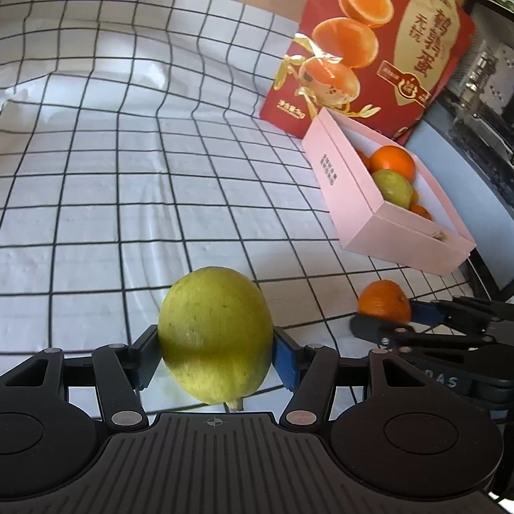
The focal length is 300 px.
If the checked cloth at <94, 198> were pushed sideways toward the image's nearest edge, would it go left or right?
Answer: left
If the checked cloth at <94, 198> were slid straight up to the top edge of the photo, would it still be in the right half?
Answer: no
